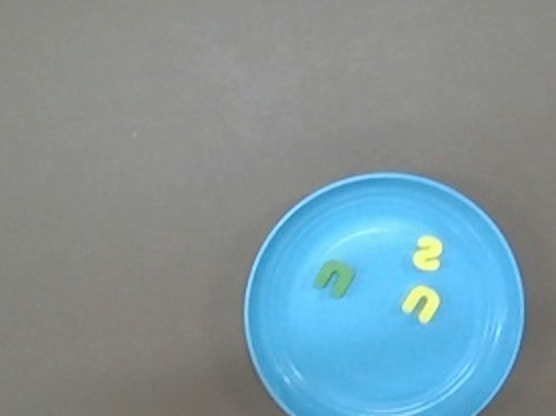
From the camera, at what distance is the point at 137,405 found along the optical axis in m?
0.570

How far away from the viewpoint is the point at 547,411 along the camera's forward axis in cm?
56.2

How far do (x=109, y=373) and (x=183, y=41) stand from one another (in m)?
0.245

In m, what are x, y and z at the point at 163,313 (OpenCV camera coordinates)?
(-0.084, 0.078, 0.568)

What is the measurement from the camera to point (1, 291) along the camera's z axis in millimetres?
571

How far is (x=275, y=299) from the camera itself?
0.555 meters

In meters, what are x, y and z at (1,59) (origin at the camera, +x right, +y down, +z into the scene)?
(-0.194, -0.103, 0.567)

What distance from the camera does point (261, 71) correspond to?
1.844ft

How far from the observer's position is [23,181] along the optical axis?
56.8 centimetres

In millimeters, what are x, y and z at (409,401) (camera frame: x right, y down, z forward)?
(96, 142, 556)

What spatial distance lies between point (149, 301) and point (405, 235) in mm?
192

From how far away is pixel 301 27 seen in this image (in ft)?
1.839

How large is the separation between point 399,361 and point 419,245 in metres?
0.086

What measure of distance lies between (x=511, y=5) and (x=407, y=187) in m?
0.150

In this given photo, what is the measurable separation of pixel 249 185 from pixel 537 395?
0.872 feet

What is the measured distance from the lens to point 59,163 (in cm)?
56.7

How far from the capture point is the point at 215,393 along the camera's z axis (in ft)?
1.865

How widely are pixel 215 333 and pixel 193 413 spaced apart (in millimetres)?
63
